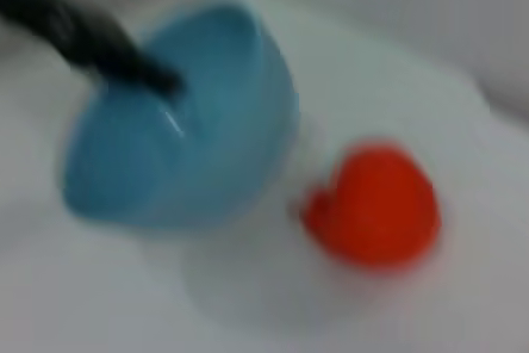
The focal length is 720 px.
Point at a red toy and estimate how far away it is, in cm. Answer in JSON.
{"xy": [375, 218], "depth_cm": 39.9}
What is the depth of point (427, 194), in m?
0.424
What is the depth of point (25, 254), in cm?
49.7
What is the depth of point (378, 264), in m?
0.413
